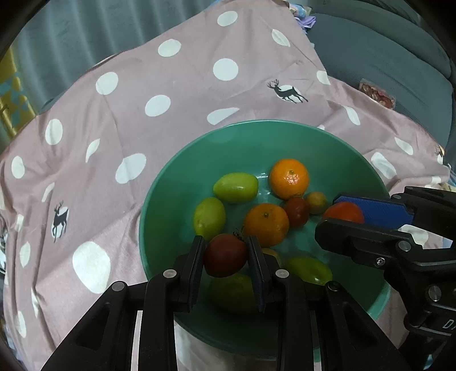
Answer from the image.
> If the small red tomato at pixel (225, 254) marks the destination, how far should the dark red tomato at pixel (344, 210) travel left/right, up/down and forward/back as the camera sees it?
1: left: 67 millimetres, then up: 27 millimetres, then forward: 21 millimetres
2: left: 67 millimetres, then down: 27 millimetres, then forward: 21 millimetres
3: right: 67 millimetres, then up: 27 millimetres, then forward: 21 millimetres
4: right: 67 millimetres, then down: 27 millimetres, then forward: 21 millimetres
2
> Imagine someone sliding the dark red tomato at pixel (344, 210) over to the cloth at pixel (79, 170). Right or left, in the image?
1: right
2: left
2
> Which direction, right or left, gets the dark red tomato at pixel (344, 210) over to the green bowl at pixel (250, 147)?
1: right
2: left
2
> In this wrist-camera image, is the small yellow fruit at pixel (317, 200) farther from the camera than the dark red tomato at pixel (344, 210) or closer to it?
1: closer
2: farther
2
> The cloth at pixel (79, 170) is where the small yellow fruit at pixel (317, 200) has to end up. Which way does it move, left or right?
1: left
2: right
1
